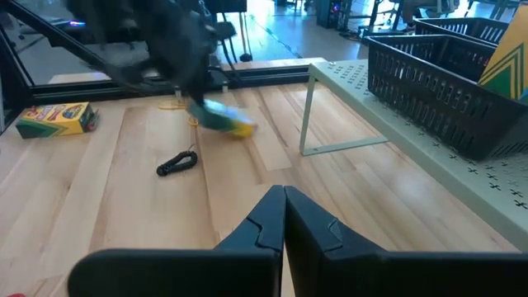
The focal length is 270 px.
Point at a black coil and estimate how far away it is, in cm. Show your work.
Pixel: (171, 167)
Edge pixels: (156, 170), (196, 156)
Apparent span = √((196 - 156)² + (170 - 156)²) = 42 px
Physical span ≈ 6.1 cm
Distance from the camera = focal length · physical span / apparent span = 270 · 6.1 / 42 = 39.2 cm
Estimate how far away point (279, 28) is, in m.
4.156
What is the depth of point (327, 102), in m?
0.611
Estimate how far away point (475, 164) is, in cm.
19.1
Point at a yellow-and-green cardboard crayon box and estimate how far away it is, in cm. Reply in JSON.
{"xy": [505, 75], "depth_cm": 16.8}
